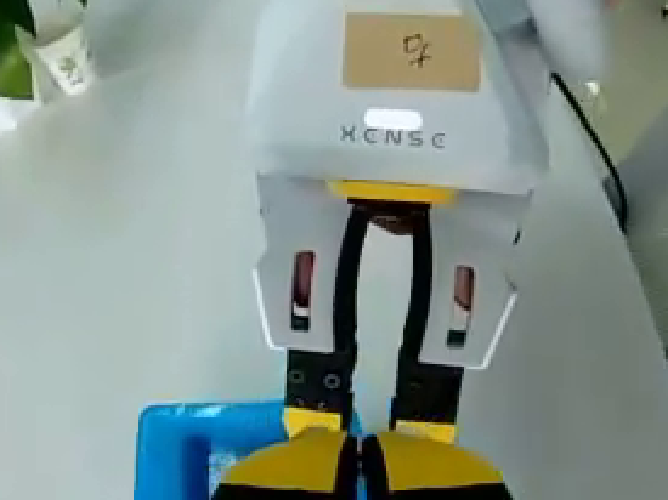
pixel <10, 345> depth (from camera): 357mm
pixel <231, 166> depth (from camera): 434mm
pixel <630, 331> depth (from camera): 304mm
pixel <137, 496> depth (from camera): 237mm
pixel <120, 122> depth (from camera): 490mm
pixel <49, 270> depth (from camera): 394mm
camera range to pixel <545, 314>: 323mm
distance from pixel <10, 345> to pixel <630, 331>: 468mm
